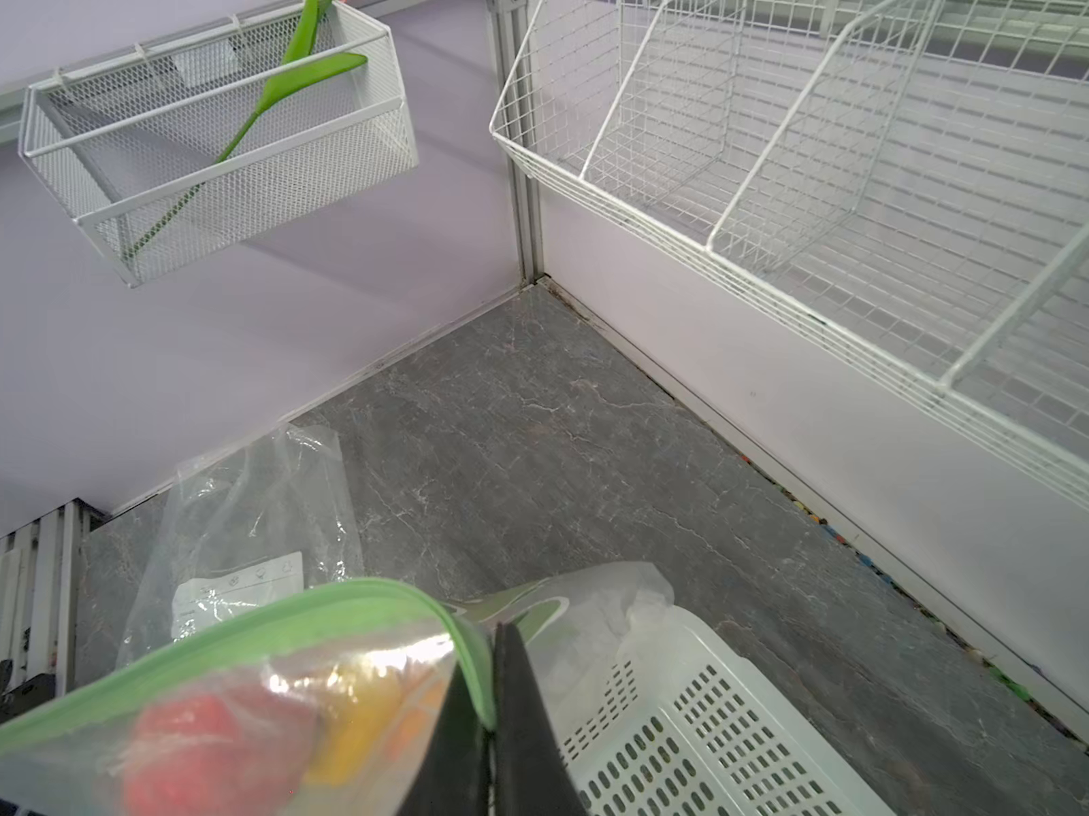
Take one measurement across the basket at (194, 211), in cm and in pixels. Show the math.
Real span ≈ 17.8 cm
Edge pixels: (182, 37), (264, 230)
Apparent span = √((264 - 182)² + (230 - 37)²) = 210 px
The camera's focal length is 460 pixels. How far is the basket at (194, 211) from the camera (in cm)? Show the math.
Depth = focal length × real span / apparent span = 460 × 17.8 / 210 = 39.0 cm
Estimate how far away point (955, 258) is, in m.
0.29
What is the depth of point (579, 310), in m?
0.69
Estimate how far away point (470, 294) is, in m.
0.75
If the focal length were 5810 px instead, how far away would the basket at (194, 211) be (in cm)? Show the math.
Depth = focal length × real span / apparent span = 5810 × 17.8 / 210 = 492.5 cm
